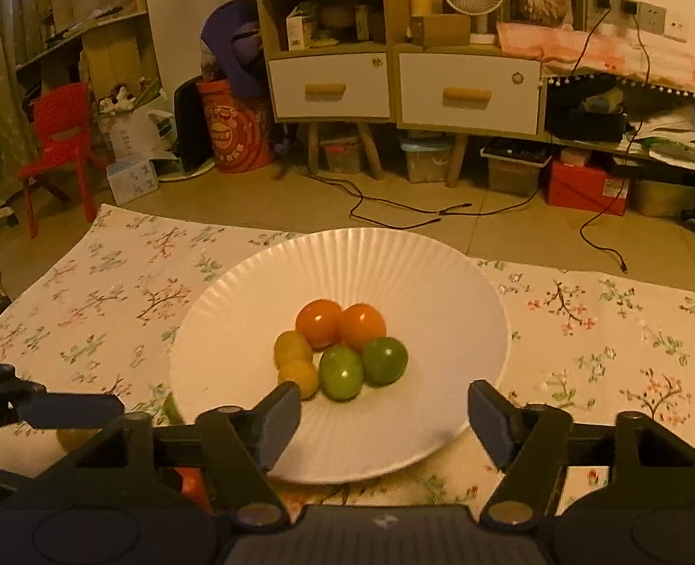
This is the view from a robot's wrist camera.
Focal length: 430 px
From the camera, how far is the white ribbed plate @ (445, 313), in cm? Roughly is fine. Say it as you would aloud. Twenty-seven centimetres
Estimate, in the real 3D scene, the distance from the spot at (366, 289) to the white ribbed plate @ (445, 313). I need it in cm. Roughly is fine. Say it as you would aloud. Seven centimetres
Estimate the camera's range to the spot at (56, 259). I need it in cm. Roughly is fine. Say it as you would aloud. One hundred seventeen centimetres
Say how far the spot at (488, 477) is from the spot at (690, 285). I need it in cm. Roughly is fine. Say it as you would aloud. Eighty-eight centimetres
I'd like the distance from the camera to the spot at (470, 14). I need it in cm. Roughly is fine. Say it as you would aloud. Ninety-four centimetres
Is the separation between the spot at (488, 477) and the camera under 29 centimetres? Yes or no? Yes
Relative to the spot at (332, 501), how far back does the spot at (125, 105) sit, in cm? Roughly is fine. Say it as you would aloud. One hundred fifteen centimetres
